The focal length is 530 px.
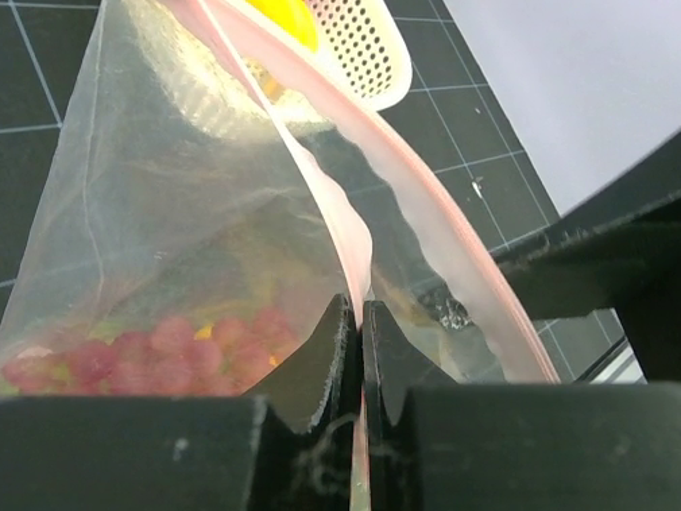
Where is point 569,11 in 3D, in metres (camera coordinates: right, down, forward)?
(0.305, -0.325, 0.679)

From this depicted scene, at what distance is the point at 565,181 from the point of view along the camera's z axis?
0.736 meters

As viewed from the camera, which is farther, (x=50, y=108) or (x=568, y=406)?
(x=50, y=108)

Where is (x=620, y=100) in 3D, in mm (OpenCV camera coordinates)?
(363, -201, 658)

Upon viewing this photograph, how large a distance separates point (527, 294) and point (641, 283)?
41 millimetres

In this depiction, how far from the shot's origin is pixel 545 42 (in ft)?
2.343

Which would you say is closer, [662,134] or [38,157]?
[38,157]

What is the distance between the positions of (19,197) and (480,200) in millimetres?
470

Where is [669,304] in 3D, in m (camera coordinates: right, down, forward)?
(0.103, 0.015, 0.159)

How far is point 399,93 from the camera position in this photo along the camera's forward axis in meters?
0.483

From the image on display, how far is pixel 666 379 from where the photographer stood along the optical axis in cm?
16.0

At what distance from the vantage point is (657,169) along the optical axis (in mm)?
133

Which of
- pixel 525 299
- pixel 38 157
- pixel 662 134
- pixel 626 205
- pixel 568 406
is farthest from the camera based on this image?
pixel 662 134

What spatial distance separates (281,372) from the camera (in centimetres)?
9.5

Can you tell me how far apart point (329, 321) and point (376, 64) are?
45.4 cm

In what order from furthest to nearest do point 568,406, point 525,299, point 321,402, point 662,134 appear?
point 662,134 > point 525,299 > point 321,402 > point 568,406

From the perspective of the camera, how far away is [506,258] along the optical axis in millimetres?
146

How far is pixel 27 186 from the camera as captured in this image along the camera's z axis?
0.372 m

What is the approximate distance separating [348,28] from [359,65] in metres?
0.040

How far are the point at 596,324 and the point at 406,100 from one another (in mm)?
376

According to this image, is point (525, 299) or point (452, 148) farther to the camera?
point (452, 148)

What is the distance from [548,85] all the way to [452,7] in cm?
19.1

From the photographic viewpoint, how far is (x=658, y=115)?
2.066 feet
